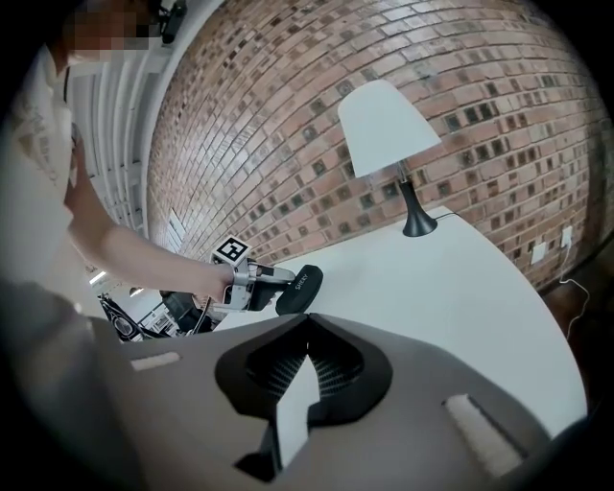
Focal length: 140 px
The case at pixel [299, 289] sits 31.5 centimetres from the camera.
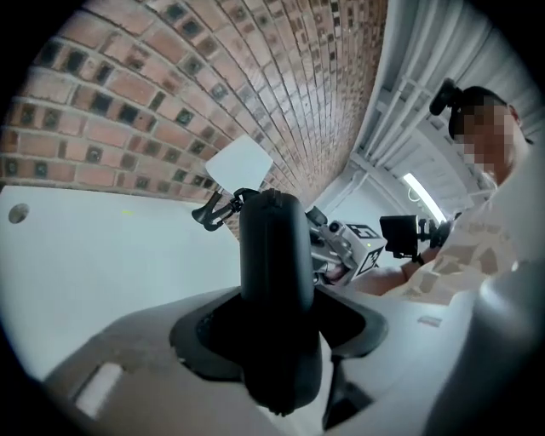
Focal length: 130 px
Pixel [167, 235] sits 31.3 centimetres from the camera.
